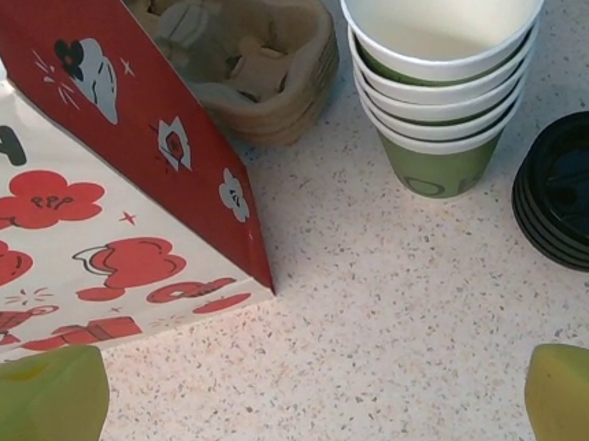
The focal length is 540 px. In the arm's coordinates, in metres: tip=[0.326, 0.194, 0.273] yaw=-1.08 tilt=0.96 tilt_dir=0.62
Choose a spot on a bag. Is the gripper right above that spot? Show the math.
Bag: pixel (73, 196)
Going straight down, the gripper lands at: (398, 431)
Error right in the image ≈ -0.104 m
Error up in the image ≈ 0.073 m
Image right, in the arm's axes = (cos(yaw), sin(yaw)) = (cos(-1.08), sin(-1.08)) = (0.471, -0.882)
Image up, in the arm's axes = (-sin(yaw), cos(yaw)) = (0.882, 0.471)
Move = error right × image right + error up × image up = -0.104 × (0.471, -0.882) + 0.073 × (0.882, 0.471) = (0.015, 0.126) m
New position = tip + move = (0.326, 0.194) + (0.015, 0.126) = (0.341, 0.320) m
Distance to move = √(0.015² + 0.126²) = 0.127 m
Lined up (within 0.02 m)? 0.127 ≥ 0.02, so no
